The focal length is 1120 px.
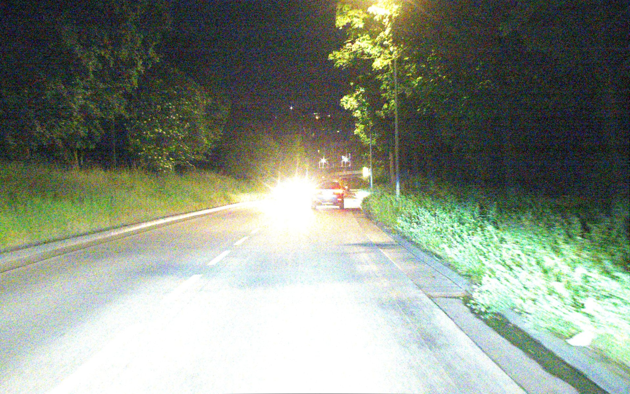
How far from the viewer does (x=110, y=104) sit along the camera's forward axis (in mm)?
38386

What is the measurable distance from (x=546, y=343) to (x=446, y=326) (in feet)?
5.40

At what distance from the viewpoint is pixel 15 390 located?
810cm

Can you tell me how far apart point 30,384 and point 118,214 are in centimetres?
2319

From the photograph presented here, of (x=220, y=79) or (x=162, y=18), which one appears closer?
(x=162, y=18)

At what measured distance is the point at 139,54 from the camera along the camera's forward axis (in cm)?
3595

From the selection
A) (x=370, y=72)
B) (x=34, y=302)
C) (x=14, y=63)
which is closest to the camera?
(x=34, y=302)

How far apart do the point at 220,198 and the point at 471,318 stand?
1830 inches

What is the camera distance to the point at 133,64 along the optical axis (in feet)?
117

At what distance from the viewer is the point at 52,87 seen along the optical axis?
102 ft

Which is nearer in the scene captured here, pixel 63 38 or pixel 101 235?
pixel 101 235

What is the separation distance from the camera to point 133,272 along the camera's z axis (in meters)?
18.2

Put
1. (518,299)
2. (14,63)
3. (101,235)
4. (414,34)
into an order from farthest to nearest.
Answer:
(414,34)
(14,63)
(101,235)
(518,299)

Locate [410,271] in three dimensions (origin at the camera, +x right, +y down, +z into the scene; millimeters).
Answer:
(1605, 1268, 18449)

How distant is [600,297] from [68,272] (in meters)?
11.4

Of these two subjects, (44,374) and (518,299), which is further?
(518,299)

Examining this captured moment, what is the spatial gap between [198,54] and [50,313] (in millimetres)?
49448

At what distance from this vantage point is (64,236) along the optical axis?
24921 mm

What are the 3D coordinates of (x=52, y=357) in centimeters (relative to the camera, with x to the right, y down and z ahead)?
(-219, 138, 946)

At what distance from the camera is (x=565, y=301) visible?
989 centimetres

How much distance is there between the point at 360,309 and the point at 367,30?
105 ft

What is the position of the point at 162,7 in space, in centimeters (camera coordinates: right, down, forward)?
(-495, -607, 3706)

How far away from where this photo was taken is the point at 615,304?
8.76 m
